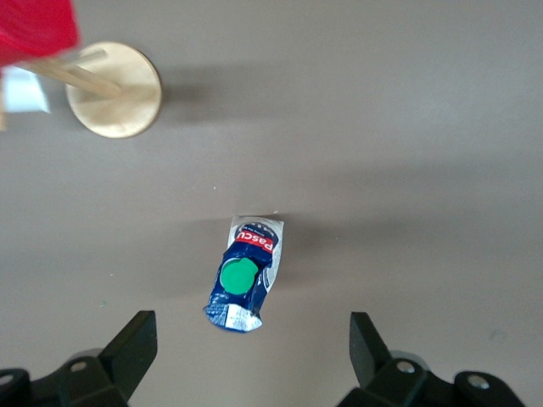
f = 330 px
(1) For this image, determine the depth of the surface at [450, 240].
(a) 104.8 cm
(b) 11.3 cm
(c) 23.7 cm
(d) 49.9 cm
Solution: d
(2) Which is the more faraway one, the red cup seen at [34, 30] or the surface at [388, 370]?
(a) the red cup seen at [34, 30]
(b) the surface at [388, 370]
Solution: a
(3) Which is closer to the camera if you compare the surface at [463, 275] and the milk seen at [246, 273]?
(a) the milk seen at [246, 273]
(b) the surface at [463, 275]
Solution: a
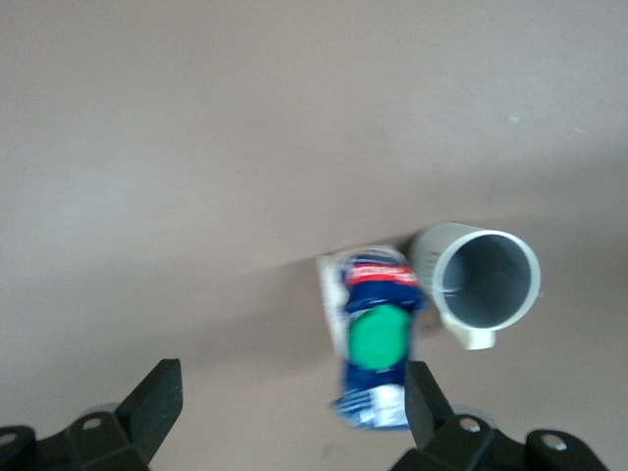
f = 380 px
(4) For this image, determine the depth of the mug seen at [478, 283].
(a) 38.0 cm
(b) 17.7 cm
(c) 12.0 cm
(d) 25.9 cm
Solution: a
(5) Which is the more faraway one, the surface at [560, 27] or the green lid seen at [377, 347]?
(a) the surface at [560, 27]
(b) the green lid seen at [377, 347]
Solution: a
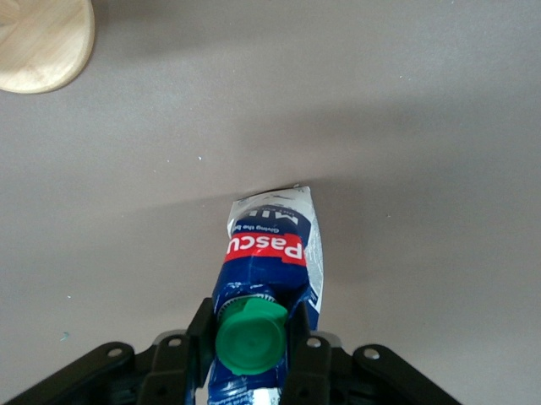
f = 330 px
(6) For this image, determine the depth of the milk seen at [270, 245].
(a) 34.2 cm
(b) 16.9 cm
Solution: b
